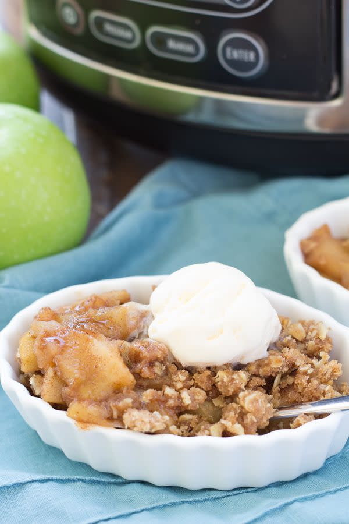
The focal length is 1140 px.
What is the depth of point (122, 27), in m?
0.56
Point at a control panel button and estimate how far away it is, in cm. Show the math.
Position in the image: (175, 43)
Endpoints: (145, 36), (205, 51)
Apparent size = √((205 − 145)² + (51 − 36)²) = 62 px
True size ≈ 3.0 cm
Distance from the camera = focal length × true size ÷ apparent size = 1140 × 3.0 ÷ 62 = 55.2 cm
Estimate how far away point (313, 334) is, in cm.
45.2
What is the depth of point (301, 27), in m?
0.52
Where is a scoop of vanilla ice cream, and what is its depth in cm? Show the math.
Position in the image: (212, 317)
Endpoints: (150, 301), (280, 330)
Apparent size = √((280 − 150)² + (330 − 301)²) = 133 px
True size ≈ 5.1 cm
Distance from the camera = focal length × true size ÷ apparent size = 1140 × 5.1 ÷ 133 = 43.7 cm
